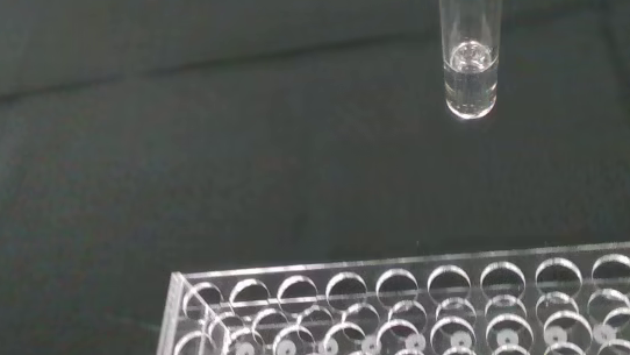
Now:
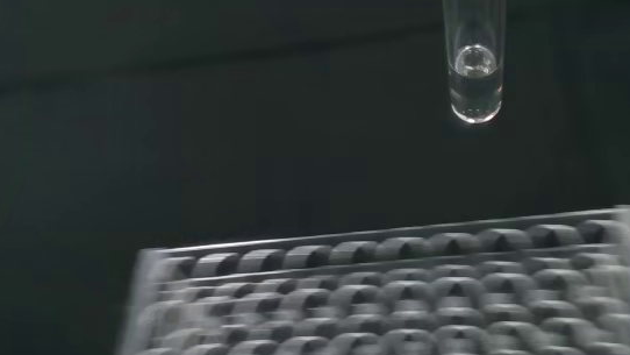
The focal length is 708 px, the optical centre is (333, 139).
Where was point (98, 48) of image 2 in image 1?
[138, 57]
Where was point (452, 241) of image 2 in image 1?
[505, 270]
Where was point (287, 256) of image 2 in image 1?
[322, 283]
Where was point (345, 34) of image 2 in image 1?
[392, 42]
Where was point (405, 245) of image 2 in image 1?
[451, 273]
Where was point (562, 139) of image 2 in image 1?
[629, 158]
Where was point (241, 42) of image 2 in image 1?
[282, 51]
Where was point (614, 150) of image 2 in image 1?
out of view
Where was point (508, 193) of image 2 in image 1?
[569, 219]
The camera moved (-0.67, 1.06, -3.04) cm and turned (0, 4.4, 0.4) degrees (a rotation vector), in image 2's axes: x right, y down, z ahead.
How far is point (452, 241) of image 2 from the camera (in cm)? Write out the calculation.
Same point in image 1: (505, 270)
Lens distortion: small
Corrected for the turn = (505, 270) rotated by (0, -4.4, -0.4) degrees = (449, 267)
Shift in y = 267 - 241 = 26 px
Pixels from centre = 267 - 139 = 128 px
Depth = (focal length × move down - pixels from centre × move ahead) / shift = (708 × 1.06 - 128 × (-3.04)) / 26 = (750.48 - (-389.12)) / 26 = 1139.6 / 26 = 43.8 cm
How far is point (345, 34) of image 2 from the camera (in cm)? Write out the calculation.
Same point in image 1: (392, 42)
Lens distortion: small
Corrected for the turn = (392, 42) rotated by (0, -4.4, -0.4) degrees = (337, 42)
Shift in x = 337 - 345 = -8 px, too small to triangulate
Estimated depth ≈ 56.1 cm
